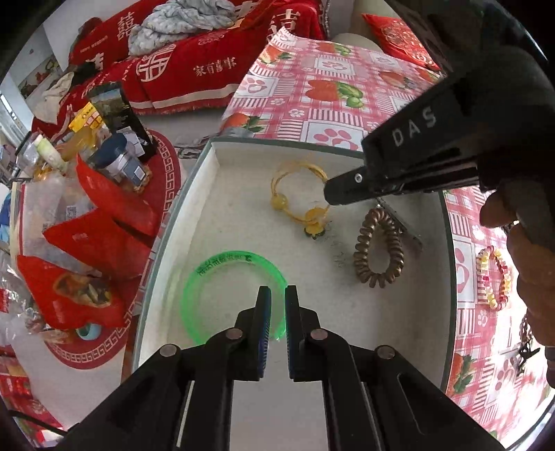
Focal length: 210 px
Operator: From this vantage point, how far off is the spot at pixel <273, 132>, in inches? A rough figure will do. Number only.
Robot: 9
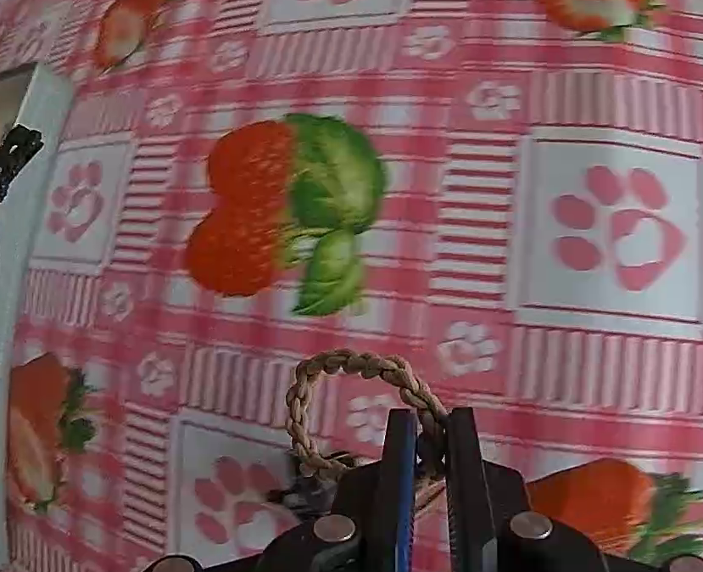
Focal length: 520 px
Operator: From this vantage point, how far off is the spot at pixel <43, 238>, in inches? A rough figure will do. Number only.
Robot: 10
